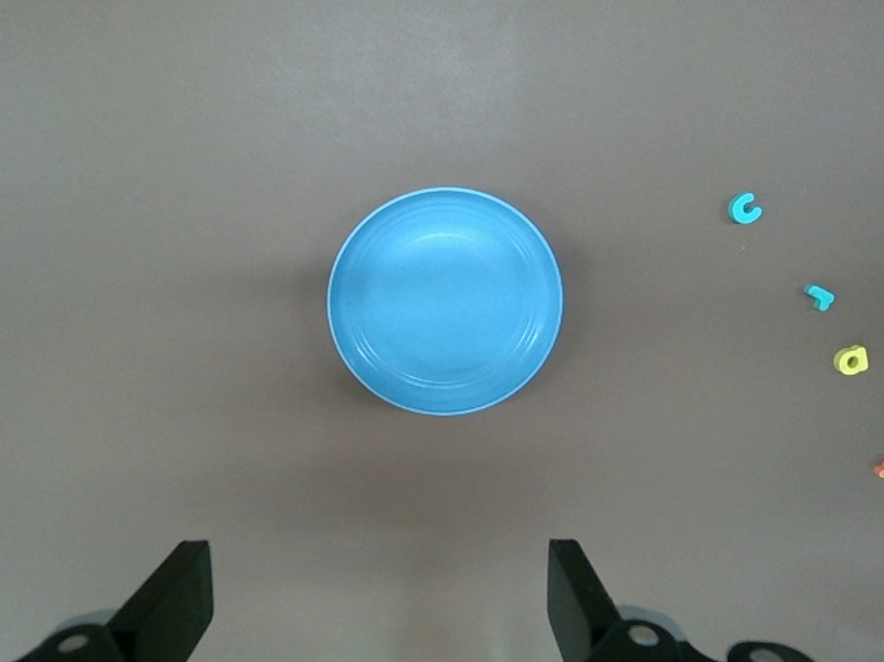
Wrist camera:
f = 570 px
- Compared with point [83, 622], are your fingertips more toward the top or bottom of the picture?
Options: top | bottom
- top
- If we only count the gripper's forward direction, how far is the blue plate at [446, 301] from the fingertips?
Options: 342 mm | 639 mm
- 342 mm
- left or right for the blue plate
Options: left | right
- right
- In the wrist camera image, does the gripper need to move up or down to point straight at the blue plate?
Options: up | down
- up
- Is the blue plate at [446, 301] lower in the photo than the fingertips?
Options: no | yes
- no
